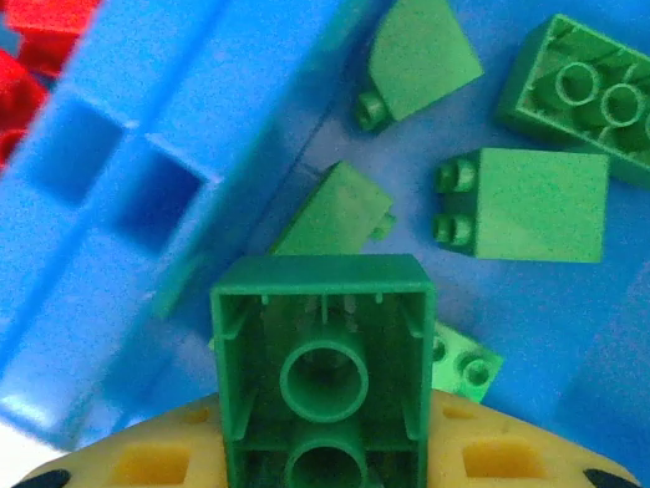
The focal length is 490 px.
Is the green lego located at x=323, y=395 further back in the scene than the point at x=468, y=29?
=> no
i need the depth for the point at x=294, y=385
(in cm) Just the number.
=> 6.9
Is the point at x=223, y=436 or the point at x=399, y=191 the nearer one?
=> point at x=223, y=436
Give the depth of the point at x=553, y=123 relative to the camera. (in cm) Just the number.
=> 14.4
